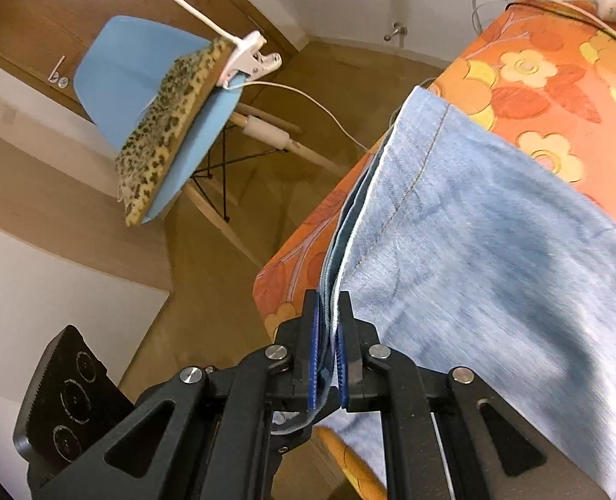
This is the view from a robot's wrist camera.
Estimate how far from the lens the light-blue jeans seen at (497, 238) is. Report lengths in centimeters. 15.7
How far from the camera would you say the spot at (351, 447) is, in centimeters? 17.4
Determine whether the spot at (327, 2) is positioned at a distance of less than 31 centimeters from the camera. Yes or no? no
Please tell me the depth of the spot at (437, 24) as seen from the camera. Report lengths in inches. 20.2
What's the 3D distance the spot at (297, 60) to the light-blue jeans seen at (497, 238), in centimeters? 155.7
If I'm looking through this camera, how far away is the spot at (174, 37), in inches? 20.6
